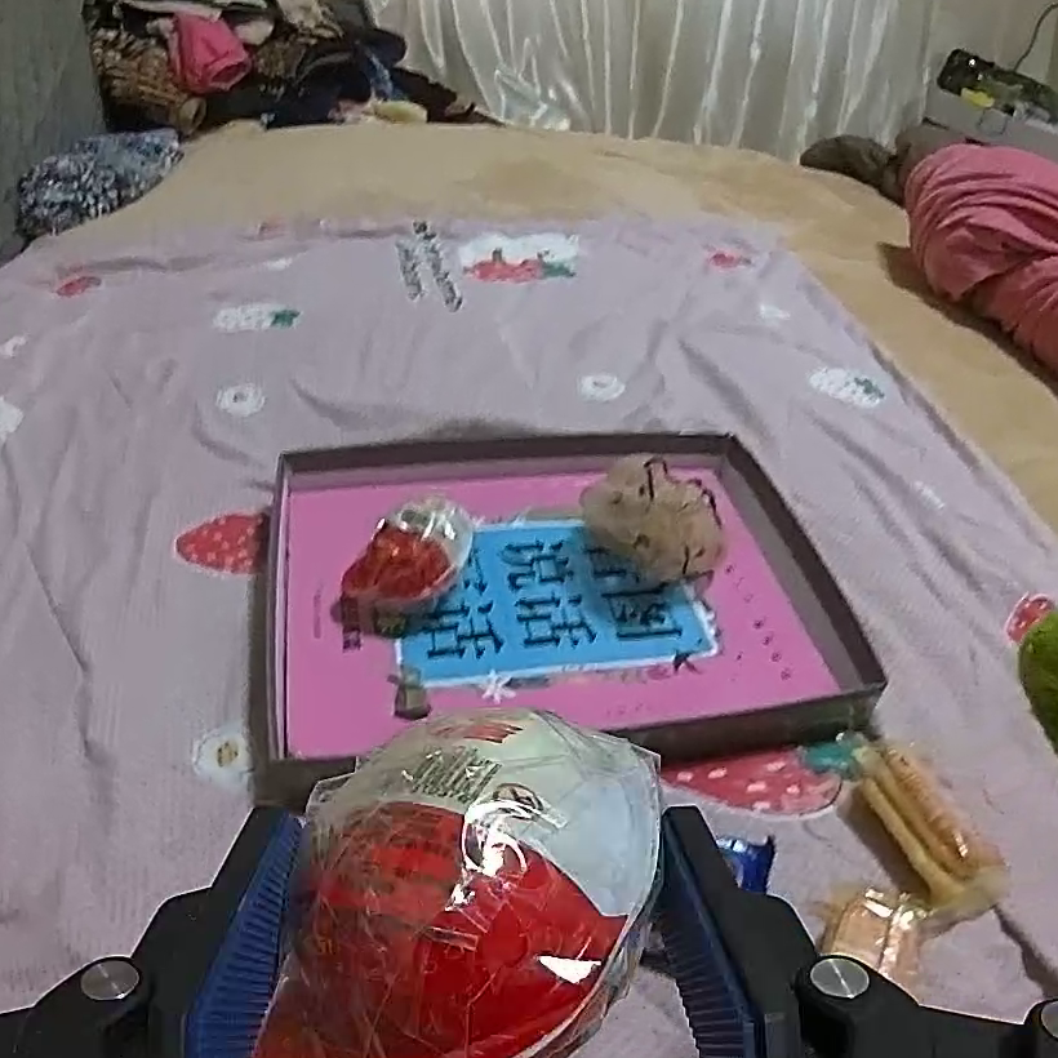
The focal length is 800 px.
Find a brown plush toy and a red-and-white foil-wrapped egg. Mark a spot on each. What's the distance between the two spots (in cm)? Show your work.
Brown plush toy: at (657, 515), depth ≈ 42.0 cm
Red-and-white foil-wrapped egg: at (470, 896), depth ≈ 9.3 cm
Offset across the image ≈ 13.0 cm
Depth offset = 42.0 - 9.3 = 32.7 cm
Total distance = √(offset across the image² + depth offset²) = √(13.0² + 32.7²) = 35.2 cm
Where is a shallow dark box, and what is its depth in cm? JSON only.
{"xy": [818, 585], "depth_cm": 43.7}
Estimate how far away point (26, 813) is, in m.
0.318
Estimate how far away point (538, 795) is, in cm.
10.4
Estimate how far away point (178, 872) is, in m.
0.311
